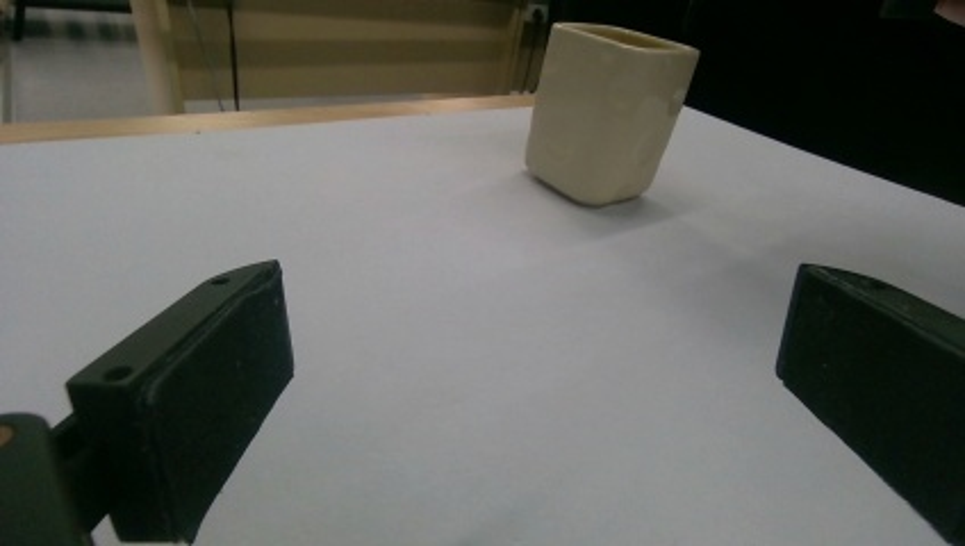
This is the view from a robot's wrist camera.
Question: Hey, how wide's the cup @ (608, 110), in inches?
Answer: 3.9 inches.

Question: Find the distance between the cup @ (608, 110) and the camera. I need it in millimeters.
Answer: 312 millimeters.

